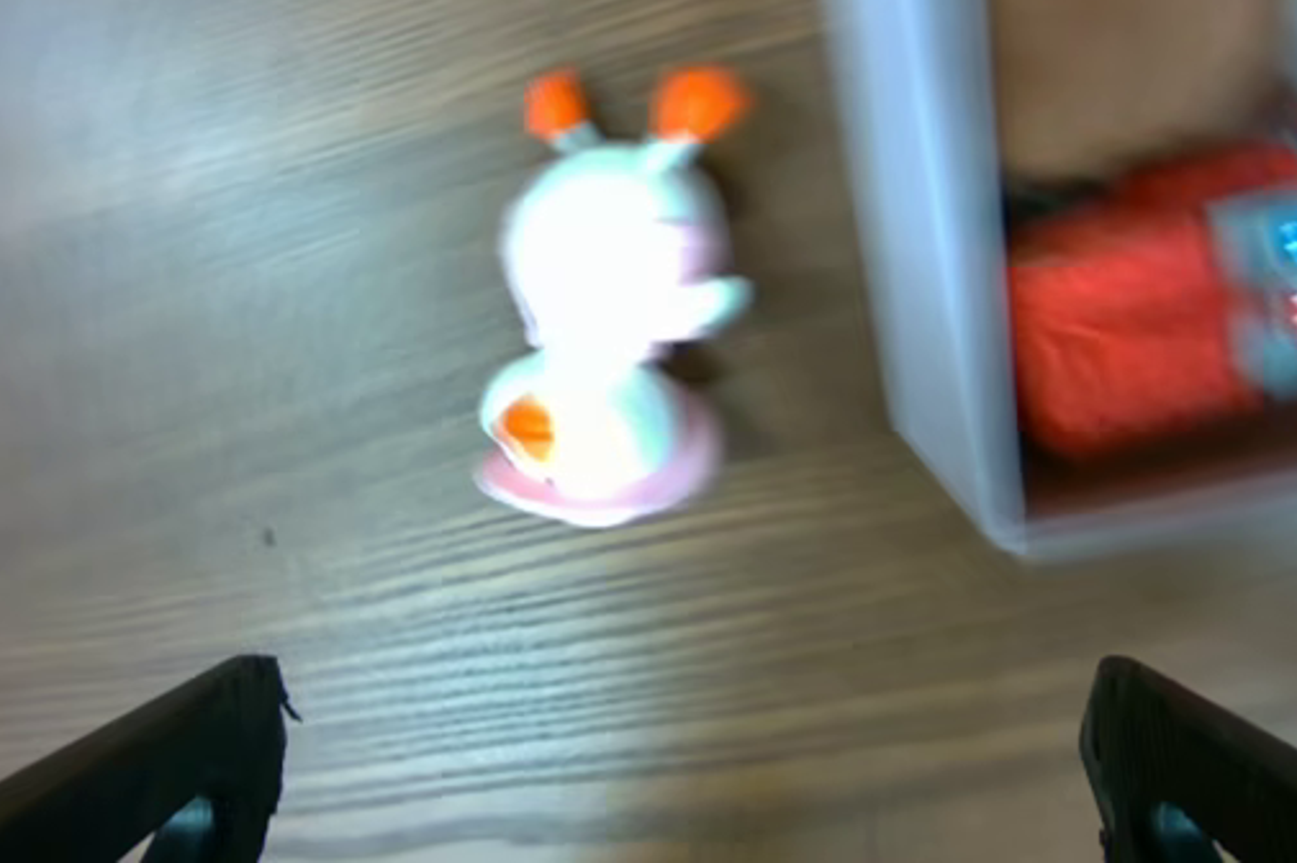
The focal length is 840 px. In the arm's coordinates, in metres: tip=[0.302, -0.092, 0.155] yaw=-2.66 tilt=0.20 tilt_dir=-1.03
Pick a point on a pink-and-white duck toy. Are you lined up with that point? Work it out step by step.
Pink-and-white duck toy: pixel (604, 435)
Going straight down, the gripper lands at: (694, 391)
Offset right in the image ≈ -0.022 m
Offset up in the image ≈ -0.005 m
Image right, in the arm's axes = (cos(yaw), sin(yaw)) = (cos(-2.66), sin(-2.66)) = (-0.886, -0.463)
Image up, in the arm's axes = (-sin(yaw), cos(yaw)) = (0.463, -0.886)
Move = offset right * image right + offset up * image up = -0.022 * (-0.886, -0.463) + (-0.005) * (0.463, -0.886) = (0.017, 0.015) m
Target = tip + move = (0.302, -0.092) + (0.017, 0.015) = (0.319, -0.077) m
Length of the move = sqrt(0.017^2 + 0.015^2) = 0.023 m
Lined up (within 0.02 m)? 0.023 >= 0.02, so no
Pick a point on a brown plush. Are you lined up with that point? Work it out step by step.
Brown plush: pixel (1136, 19)
Going straight down, the gripper lands at: (694, 391)
Offset right in the image ≈ 0.086 m
Offset up in the image ≈ 0.088 m
Image right, in the arm's axes = (cos(yaw), sin(yaw)) = (cos(-2.66), sin(-2.66)) = (-0.886, -0.463)
Image up, in the arm's axes = (-sin(yaw), cos(yaw)) = (0.463, -0.886)
Move = offset right * image right + offset up * image up = 0.086 * (-0.886, -0.463) + 0.088 * (0.463, -0.886) = (-0.035, -0.118) m
Target = tip + move = (0.302, -0.092) + (-0.035, -0.118) = (0.267, -0.210) m
Length of the move = sqrt((-0.035)^2 + (-0.118)^2) = 0.123 m
Lined up (within 0.02 m)? 0.123 >= 0.02, so no
